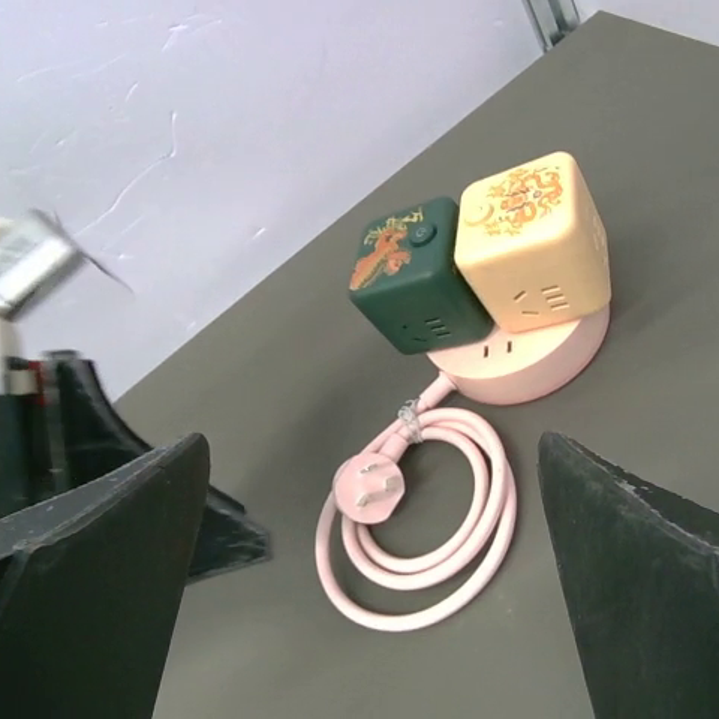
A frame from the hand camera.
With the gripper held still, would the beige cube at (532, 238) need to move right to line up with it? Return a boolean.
False
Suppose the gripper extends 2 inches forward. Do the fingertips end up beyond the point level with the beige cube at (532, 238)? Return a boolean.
False
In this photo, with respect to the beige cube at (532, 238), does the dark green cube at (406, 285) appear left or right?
Left
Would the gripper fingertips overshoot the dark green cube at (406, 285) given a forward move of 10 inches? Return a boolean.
True
